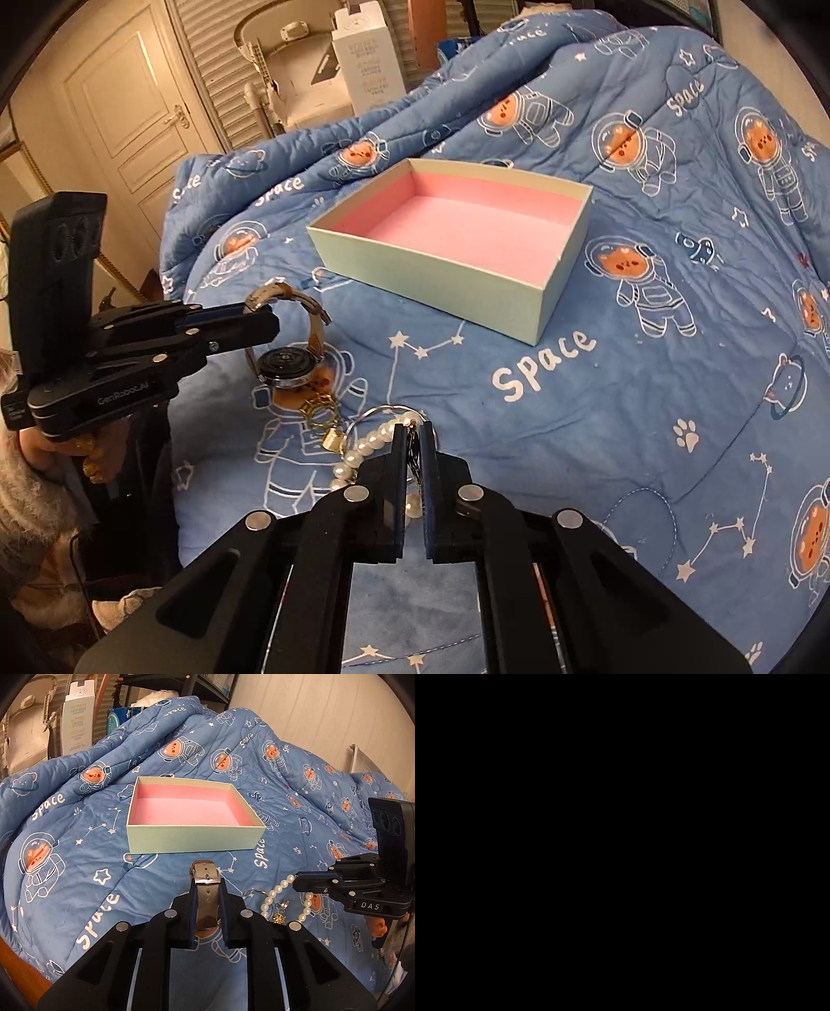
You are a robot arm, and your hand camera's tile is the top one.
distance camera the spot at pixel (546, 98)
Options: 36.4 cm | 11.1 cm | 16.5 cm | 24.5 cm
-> 24.5 cm
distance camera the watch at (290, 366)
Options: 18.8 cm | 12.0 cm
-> 18.8 cm
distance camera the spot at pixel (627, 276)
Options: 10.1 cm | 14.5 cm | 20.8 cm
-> 20.8 cm
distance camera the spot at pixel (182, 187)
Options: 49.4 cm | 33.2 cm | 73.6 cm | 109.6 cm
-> 33.2 cm
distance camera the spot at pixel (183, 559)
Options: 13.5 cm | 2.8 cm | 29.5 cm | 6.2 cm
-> 13.5 cm
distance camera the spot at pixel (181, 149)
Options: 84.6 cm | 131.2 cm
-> 131.2 cm
